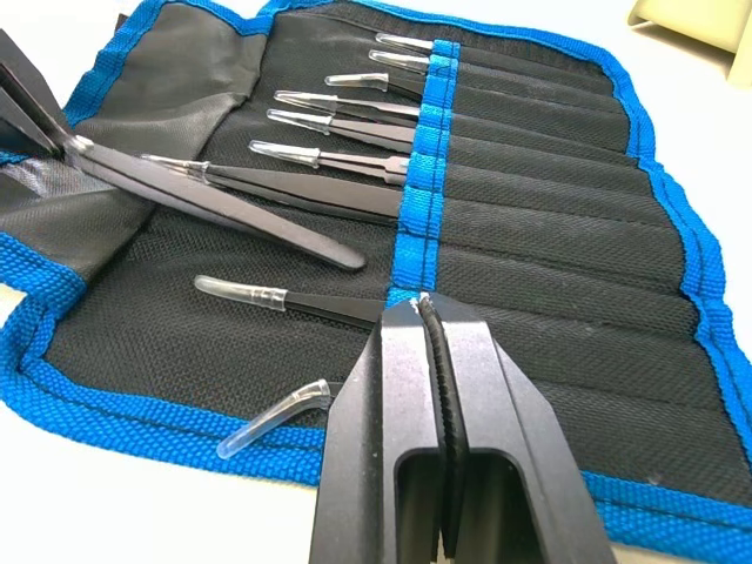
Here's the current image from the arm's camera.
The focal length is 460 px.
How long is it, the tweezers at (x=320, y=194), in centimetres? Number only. 8.1
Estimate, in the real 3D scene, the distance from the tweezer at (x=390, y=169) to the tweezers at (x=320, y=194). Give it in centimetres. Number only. 2.9
